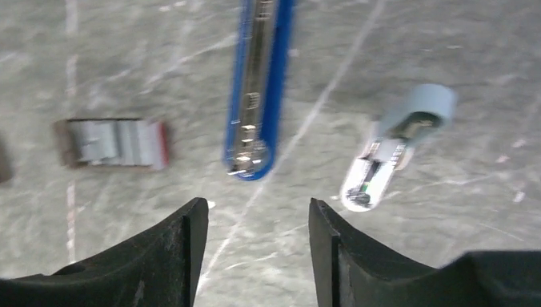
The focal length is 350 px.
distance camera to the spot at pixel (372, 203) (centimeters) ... 25.7
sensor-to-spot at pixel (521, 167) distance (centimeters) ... 23.9
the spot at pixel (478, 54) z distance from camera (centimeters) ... 22.5
